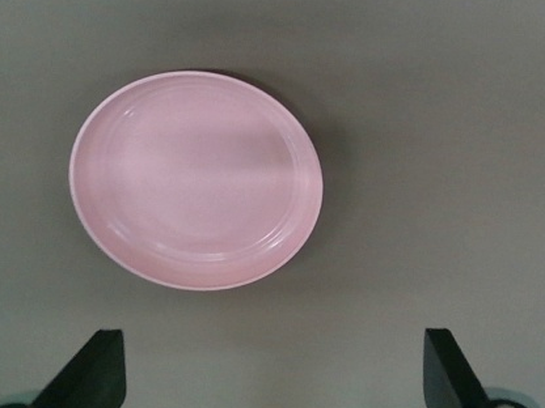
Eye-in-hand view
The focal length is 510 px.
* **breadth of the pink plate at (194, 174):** 7.7 in
